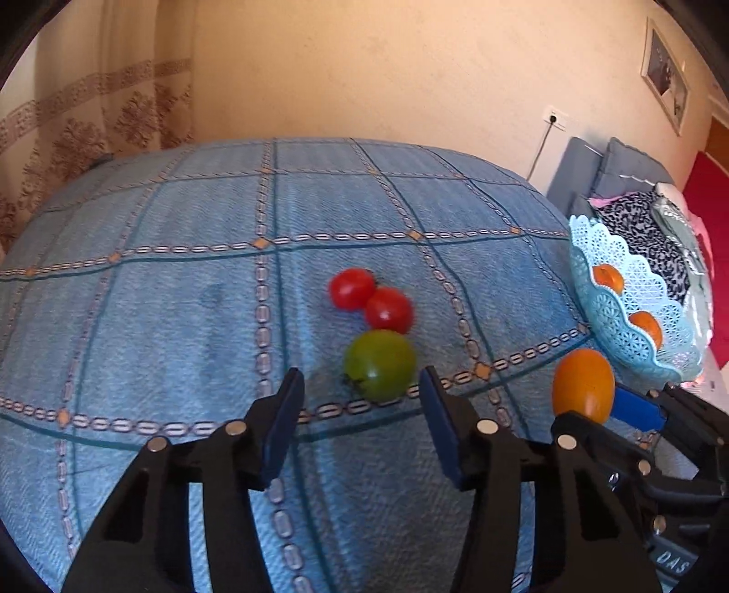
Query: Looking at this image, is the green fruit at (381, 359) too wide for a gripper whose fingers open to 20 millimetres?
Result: yes
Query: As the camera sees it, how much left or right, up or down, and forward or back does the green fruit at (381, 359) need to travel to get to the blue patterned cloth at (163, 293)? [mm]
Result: 137 left, then 31 up, then 28 forward
